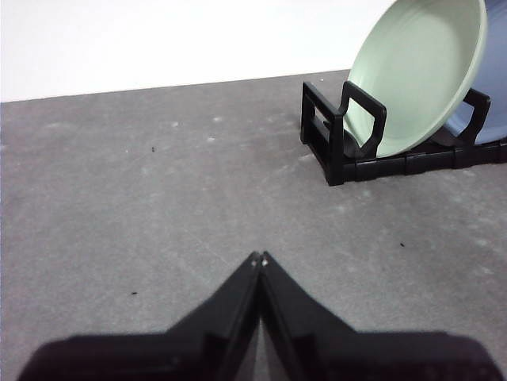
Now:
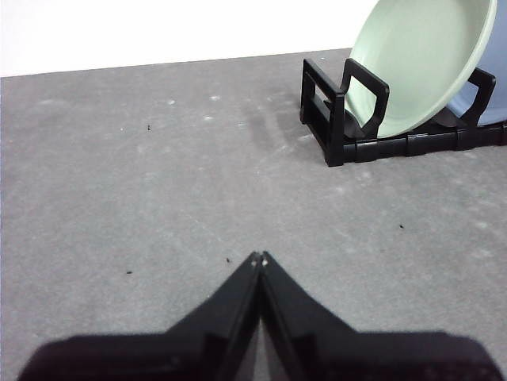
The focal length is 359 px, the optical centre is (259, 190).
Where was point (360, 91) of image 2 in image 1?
[358, 112]
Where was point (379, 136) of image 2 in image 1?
[378, 155]
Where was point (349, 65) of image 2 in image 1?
[347, 87]
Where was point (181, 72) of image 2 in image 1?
[184, 95]
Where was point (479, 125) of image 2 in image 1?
[477, 143]
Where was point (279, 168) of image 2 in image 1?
[280, 188]
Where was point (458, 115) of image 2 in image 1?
[455, 134]
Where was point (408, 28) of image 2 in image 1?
[404, 51]
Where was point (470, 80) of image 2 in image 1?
[465, 100]
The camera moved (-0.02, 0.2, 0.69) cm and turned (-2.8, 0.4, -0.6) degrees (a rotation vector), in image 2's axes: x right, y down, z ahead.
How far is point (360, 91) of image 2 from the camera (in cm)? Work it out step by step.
In image 1: (358, 112)
Lens distortion: small
Without the rotation = (358, 112) rotated by (2.8, -0.4, 0.6) degrees = (357, 95)
Disparity in y = 95 − 91 = 4 px, too small to triangulate
Depth ≈ 44.4 cm
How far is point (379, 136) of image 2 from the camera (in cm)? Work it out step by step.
In image 1: (378, 155)
Lens distortion: small
Without the rotation = (378, 155) rotated by (2.8, -0.4, 0.6) degrees = (376, 139)
Disparity in x = 376 − 379 = -3 px, too small to triangulate
Depth ≈ 37.8 cm
